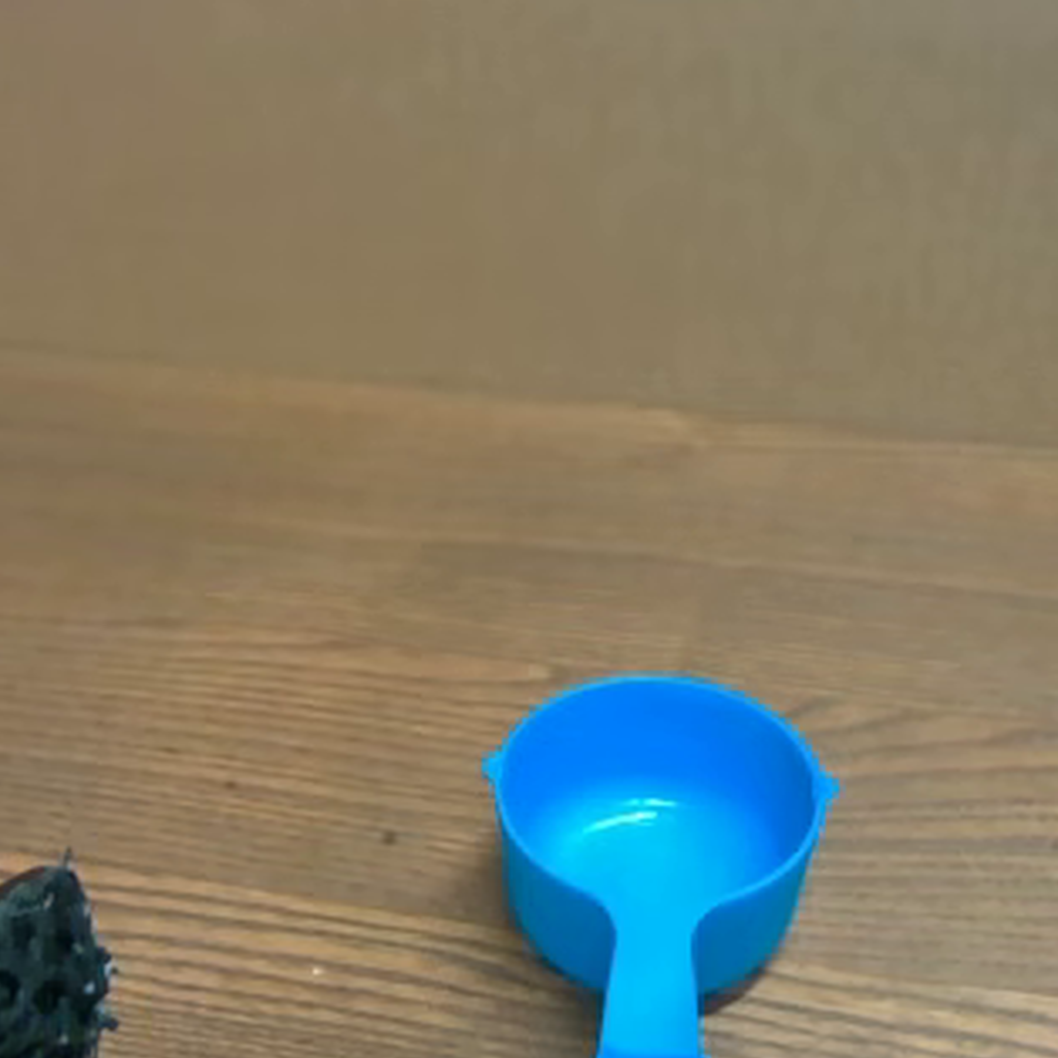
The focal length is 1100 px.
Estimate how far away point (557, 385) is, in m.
0.634
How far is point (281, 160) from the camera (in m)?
0.593
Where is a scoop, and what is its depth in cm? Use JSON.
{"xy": [662, 790], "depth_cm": 33.6}
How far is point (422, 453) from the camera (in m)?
0.564
